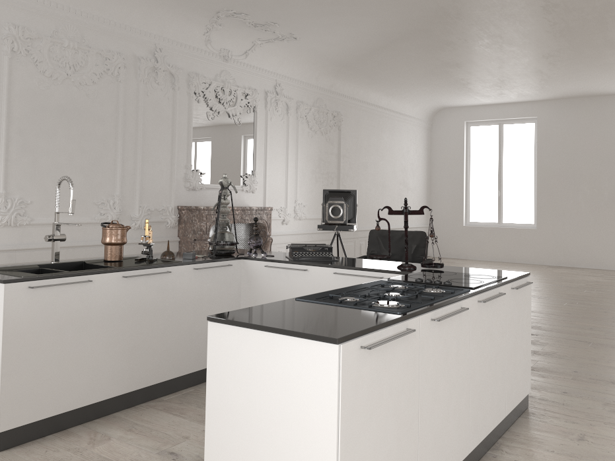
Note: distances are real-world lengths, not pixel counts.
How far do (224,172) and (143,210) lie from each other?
161 centimetres

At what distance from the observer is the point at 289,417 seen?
80.1 inches

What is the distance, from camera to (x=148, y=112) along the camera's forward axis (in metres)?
7.43

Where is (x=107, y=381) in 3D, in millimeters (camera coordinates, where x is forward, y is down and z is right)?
(3636, 912, -1217)

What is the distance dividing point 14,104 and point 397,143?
9.08 m

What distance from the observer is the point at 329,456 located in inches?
76.7

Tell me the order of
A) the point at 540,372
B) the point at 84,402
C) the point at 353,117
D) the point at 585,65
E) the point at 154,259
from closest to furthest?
the point at 84,402, the point at 154,259, the point at 540,372, the point at 585,65, the point at 353,117

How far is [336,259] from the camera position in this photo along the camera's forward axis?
4.50m

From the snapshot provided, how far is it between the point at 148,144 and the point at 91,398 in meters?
4.50

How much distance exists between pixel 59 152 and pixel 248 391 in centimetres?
520

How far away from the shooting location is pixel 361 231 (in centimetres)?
1216

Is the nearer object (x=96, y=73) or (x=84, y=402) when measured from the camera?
(x=84, y=402)

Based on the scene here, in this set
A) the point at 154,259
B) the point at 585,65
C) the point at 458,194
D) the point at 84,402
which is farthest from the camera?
the point at 458,194

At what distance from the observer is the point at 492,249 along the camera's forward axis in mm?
14266

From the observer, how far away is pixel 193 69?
8.03 m

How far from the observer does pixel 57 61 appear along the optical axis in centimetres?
634

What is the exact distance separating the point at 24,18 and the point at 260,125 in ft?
13.2

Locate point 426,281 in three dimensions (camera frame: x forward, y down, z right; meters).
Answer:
(3.30, 0.28, 0.66)

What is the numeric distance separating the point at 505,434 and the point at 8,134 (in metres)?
5.35

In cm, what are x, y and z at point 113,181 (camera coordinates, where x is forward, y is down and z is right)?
(705, -59, -236)

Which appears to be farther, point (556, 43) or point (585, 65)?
point (585, 65)

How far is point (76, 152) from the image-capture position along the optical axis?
6.62m

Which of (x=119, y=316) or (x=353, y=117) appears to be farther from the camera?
(x=353, y=117)
